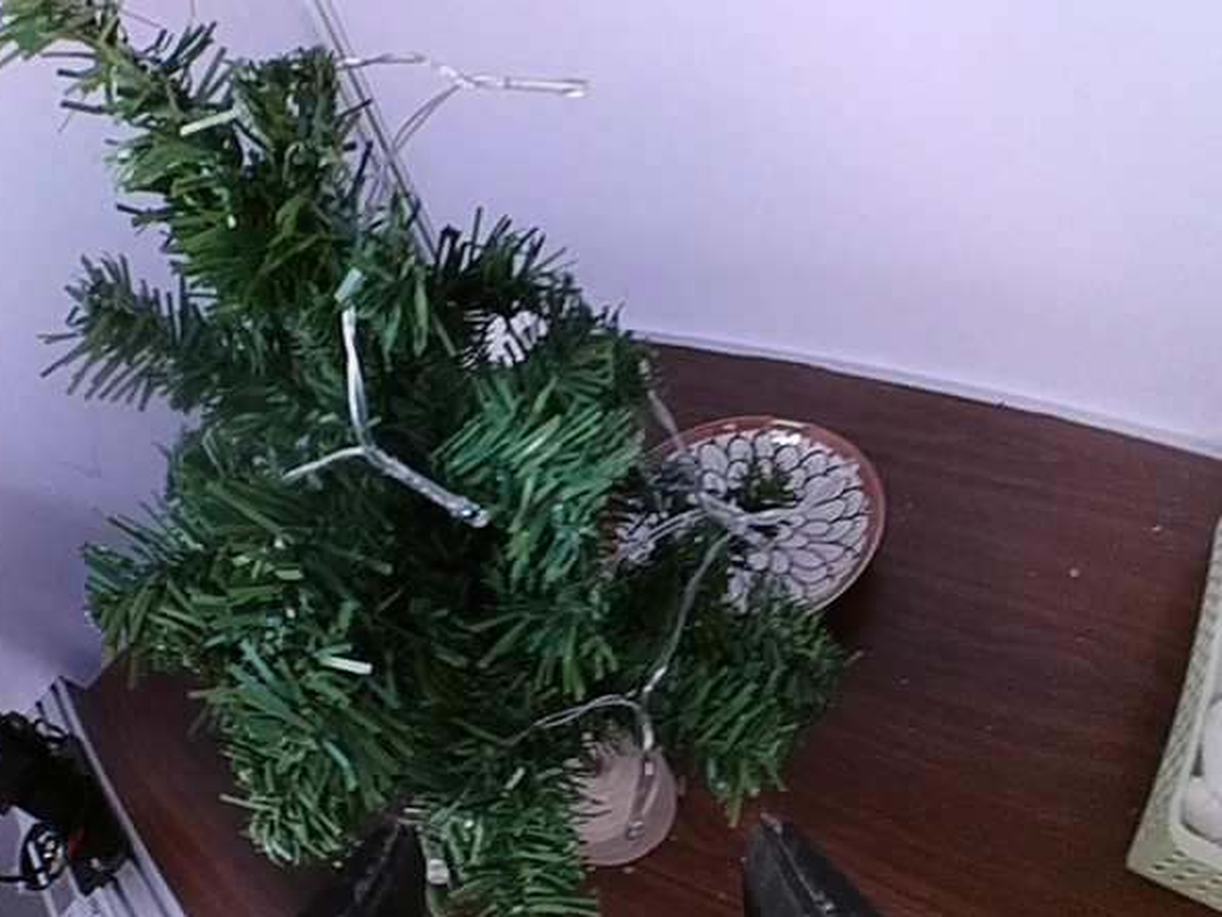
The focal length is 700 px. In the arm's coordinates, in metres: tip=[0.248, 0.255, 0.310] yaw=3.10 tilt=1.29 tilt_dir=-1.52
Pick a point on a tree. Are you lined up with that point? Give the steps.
Tree: pixel (382, 639)
Going straight down, the gripper lands: below the picture
Offset right in the picture ~ -0.048 m
Offset up in the picture ~ 0.058 m
Picture right, in the arm's axes = (cos(yaw), sin(yaw)) = (cos(3.10), sin(3.10)) = (-0.999, 0.042)
Picture up, in the arm's axes = (-sin(yaw), cos(yaw)) = (-0.042, -0.999)
Move = offset right * picture right + offset up * picture up = -0.048 * (-0.999, 0.042) + 0.058 * (-0.042, -0.999) = (0.046, -0.060) m
Goal = tip + move = (0.248, 0.255) + (0.046, -0.060) = (0.294, 0.195) m
Length of the move = sqrt(0.046**2 + (-0.060)**2) = 0.076 m
Lined up (within 0.02 m)? 0.076 >= 0.02, so no
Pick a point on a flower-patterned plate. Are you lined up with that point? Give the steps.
Flower-patterned plate: pixel (825, 534)
Going straight down, the gripper lands: below the picture
Offset right in the picture ~ 0.097 m
Offset up in the picture ~ 0.308 m
Picture right, in the arm's axes = (cos(yaw), sin(yaw)) = (cos(3.10), sin(3.10)) = (-0.999, 0.042)
Picture up, in the arm's axes = (-sin(yaw), cos(yaw)) = (-0.042, -0.999)
Move = offset right * picture right + offset up * picture up = 0.097 * (-0.999, 0.042) + 0.308 * (-0.042, -0.999) = (-0.110, -0.304) m
Goal = tip + move = (0.248, 0.255) + (-0.110, -0.304) = (0.138, -0.049) m
Length of the move = sqrt((-0.110)**2 + (-0.304)**2) = 0.323 m
Lined up (within 0.02 m)? 0.323 >= 0.02, so no
